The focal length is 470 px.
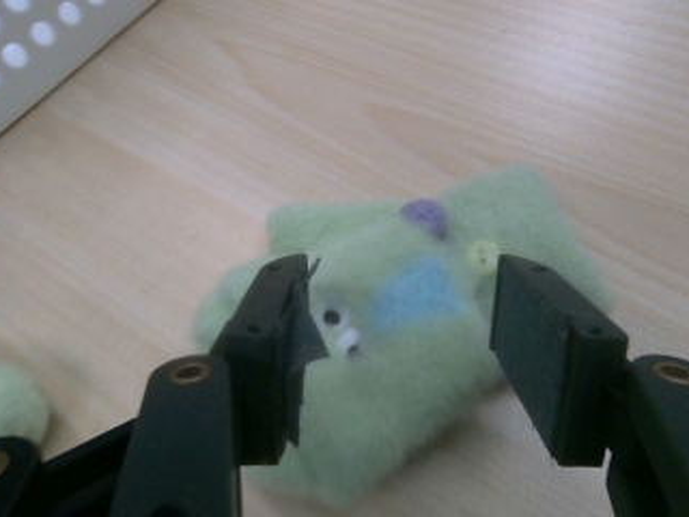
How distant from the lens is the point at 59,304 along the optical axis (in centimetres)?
16.5

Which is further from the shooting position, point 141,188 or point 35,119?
point 35,119

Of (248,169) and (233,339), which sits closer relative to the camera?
(233,339)

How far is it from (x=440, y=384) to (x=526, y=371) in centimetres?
3.0

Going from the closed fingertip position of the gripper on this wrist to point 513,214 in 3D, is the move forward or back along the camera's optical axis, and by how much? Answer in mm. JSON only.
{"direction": "forward", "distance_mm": 27}

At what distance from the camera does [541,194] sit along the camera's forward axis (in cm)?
14.2

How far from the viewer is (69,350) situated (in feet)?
0.512

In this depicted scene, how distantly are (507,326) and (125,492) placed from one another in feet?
0.242

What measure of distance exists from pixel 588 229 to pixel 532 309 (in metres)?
0.087

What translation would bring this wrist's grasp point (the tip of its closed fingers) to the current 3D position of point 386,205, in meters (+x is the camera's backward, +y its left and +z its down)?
(-0.049, -0.002, -0.025)

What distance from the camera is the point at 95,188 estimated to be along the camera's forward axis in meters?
0.187

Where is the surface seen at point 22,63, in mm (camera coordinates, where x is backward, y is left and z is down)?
(-199, 134, -82)

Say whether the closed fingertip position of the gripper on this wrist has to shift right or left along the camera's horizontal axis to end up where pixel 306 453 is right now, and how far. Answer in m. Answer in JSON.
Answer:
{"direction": "left", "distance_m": 0.021}

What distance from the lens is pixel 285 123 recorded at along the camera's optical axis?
0.622 feet

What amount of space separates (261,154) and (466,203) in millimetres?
85

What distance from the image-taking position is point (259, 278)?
90 millimetres

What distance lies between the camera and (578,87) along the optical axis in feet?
0.584

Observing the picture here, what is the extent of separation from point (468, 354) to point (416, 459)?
0.035 meters

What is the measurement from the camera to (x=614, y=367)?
6.7 cm

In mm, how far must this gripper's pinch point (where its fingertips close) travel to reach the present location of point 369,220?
49

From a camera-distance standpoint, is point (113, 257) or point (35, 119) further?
point (35, 119)

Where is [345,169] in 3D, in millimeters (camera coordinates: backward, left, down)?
(-175, -1, -33)

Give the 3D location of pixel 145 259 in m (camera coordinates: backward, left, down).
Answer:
(-0.169, 0.071, 0.000)

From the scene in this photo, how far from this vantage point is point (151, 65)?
0.217m

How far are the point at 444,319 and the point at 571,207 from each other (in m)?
0.073

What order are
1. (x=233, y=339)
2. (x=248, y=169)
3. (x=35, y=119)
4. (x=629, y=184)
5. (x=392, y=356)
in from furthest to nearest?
(x=35, y=119) > (x=248, y=169) > (x=629, y=184) > (x=392, y=356) > (x=233, y=339)

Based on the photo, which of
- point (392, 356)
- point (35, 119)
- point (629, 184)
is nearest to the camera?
point (392, 356)
